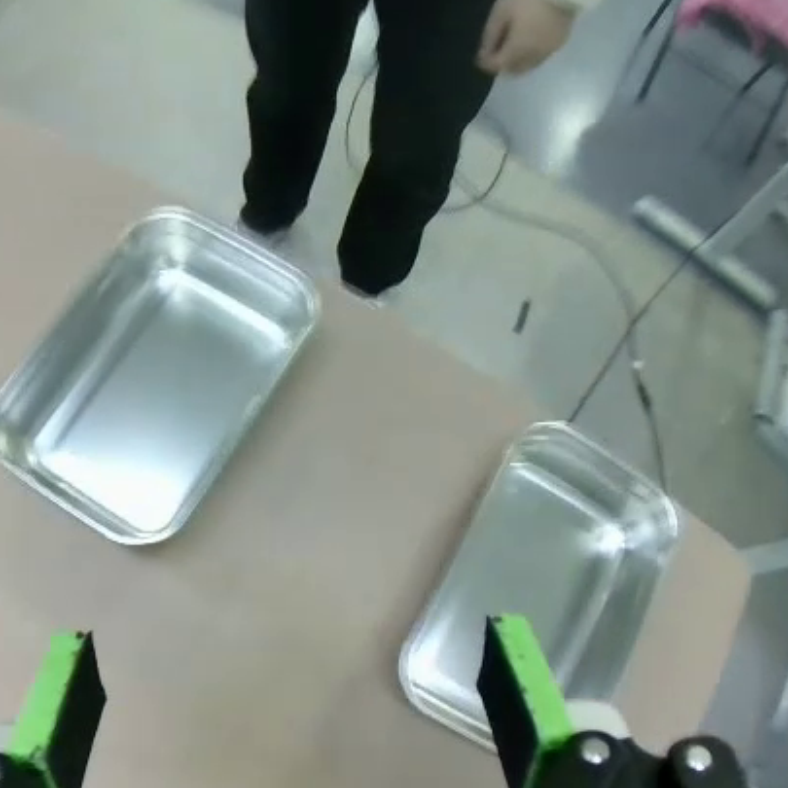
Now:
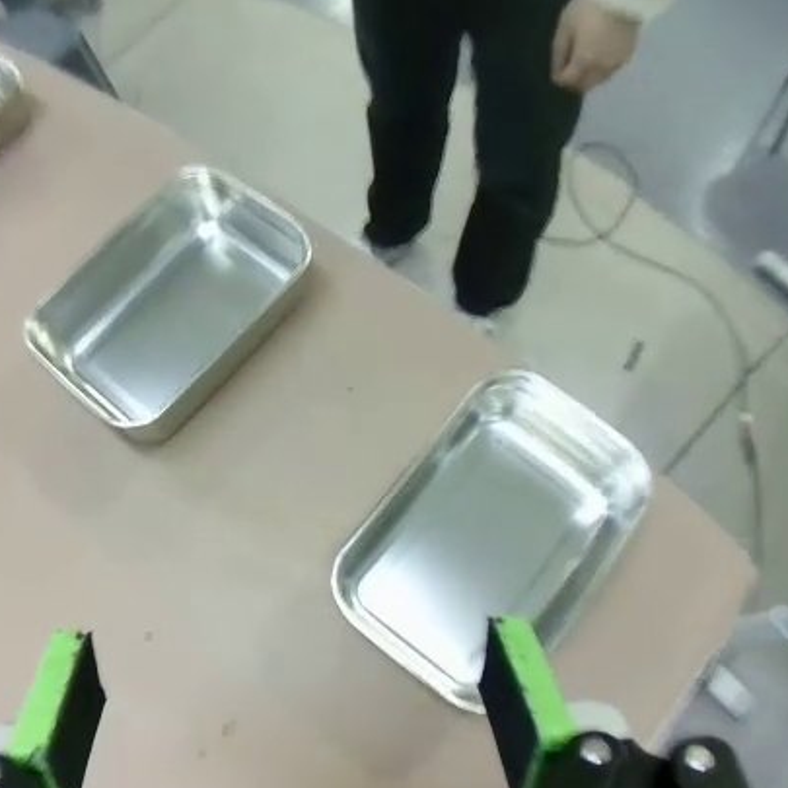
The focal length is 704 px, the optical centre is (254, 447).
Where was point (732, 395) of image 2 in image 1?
[622, 344]
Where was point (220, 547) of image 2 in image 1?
[255, 647]
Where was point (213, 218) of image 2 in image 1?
[177, 266]
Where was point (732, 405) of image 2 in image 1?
[623, 354]
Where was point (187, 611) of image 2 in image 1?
[233, 722]
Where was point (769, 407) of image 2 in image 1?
[658, 352]
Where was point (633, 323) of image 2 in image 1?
[519, 285]
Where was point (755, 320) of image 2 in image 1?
[638, 268]
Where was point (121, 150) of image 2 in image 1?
[42, 184]
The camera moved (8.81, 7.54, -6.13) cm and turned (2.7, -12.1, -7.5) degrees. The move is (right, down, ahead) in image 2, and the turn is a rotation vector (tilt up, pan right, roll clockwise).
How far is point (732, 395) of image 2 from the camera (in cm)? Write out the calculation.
Match in image 1: (622, 344)
Lens distortion: too large to triangulate
Estimated depth ≈ 128.0 cm
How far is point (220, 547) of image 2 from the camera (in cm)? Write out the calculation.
Match in image 1: (255, 647)
Lens distortion: small
Corrected for the turn = (255, 647) rotated by (-2.7, 12.1, 7.5) degrees = (377, 696)
Parallax in x = 377 − 220 = 157 px
Pixels from centre = 377 − 254 = 123 px
Depth = (focal length × move right − pixels from centre × move ahead) / parallax = (704 × 8.81 − 123 × (-6.13)) / 157 = (6202.24 − (-753.99)) / 157 = 6956.23 / 157 = 44.3 cm
